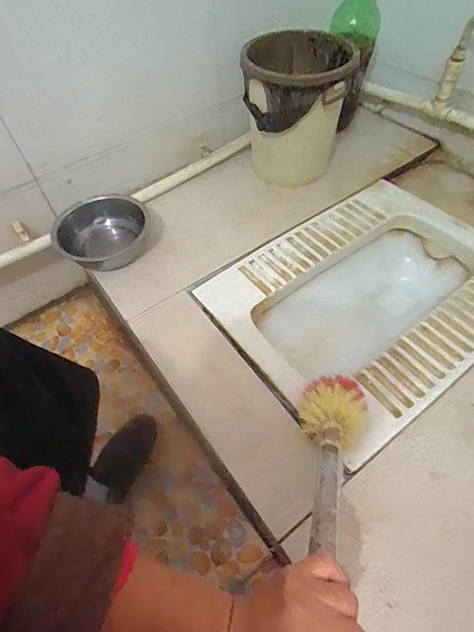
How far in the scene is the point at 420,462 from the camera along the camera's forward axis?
1.614 feet

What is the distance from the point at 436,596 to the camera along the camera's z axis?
409mm

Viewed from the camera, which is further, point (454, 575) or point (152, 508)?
point (152, 508)

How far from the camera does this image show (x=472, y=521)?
0.447 metres

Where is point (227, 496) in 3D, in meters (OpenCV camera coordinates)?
(-0.018, 0.329, 0.658)

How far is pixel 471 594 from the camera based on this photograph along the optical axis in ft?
1.337

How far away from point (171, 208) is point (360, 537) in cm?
69.7

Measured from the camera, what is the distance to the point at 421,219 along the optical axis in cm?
77.1

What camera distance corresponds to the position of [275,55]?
2.410ft

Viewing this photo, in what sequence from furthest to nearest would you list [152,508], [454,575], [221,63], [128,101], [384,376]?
1. [221,63]
2. [128,101]
3. [152,508]
4. [384,376]
5. [454,575]

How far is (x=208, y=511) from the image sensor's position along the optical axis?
64.3cm

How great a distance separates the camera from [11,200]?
0.708m

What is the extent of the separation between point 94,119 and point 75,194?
0.159 meters

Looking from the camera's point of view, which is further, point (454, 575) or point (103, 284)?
point (103, 284)

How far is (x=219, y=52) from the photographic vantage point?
31.36 inches

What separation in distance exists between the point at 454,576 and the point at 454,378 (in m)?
0.258

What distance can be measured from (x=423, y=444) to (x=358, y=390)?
12.2cm

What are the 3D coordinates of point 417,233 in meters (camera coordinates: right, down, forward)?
(0.394, -0.180, 0.788)

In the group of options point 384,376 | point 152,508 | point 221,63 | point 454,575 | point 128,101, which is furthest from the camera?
point 221,63

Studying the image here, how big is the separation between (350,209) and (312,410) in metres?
0.501

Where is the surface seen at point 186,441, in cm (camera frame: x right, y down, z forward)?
(-9.7, 24.4, 70.2)

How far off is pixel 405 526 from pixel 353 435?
12.0 cm

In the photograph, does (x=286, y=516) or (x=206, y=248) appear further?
(x=206, y=248)
